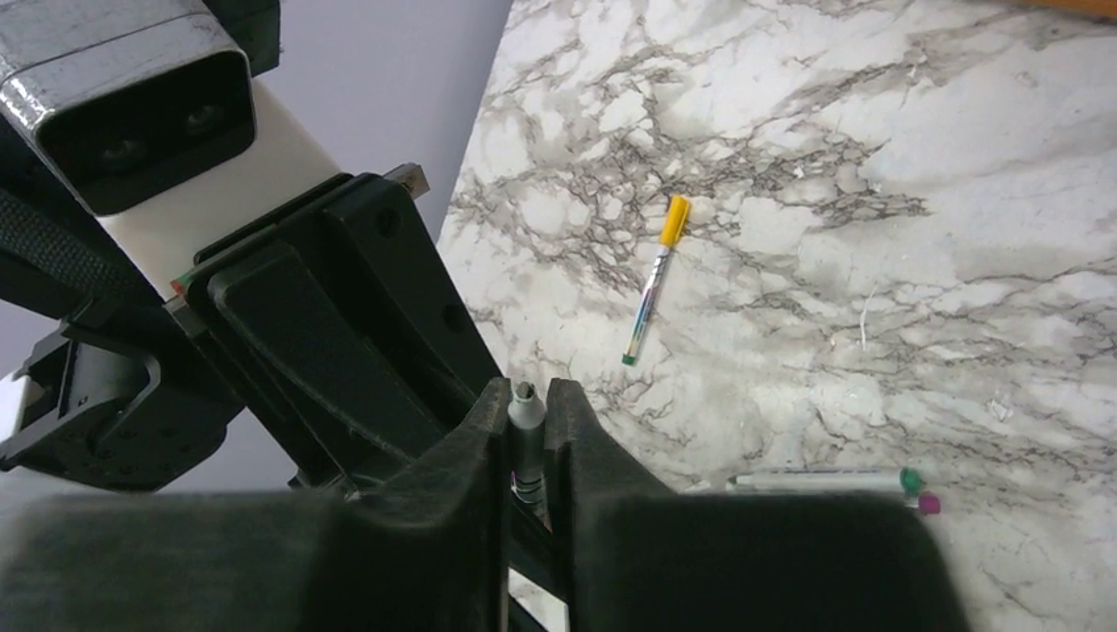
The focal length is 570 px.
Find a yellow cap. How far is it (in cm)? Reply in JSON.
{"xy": [680, 204], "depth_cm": 45.4}
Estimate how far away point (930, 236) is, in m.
0.328
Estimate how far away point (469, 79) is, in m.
0.768
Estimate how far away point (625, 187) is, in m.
0.514
